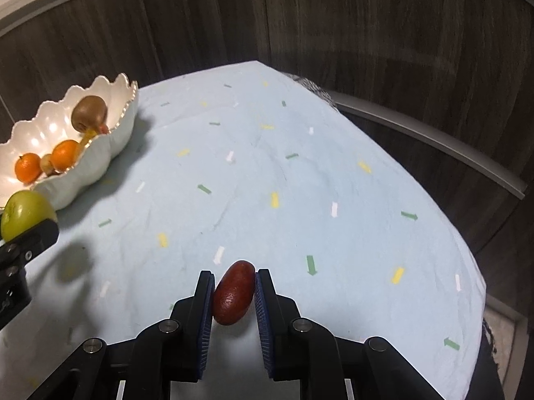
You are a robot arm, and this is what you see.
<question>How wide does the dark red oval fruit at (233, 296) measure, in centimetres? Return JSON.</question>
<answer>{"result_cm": 1.7}</answer>
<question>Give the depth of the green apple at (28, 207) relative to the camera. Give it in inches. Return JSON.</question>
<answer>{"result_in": 5.1}</answer>
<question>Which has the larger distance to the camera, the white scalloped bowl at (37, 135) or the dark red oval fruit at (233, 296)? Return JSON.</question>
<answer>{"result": "white scalloped bowl"}</answer>
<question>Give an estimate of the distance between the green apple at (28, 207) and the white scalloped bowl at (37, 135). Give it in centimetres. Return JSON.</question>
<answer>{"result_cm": 30.4}</answer>
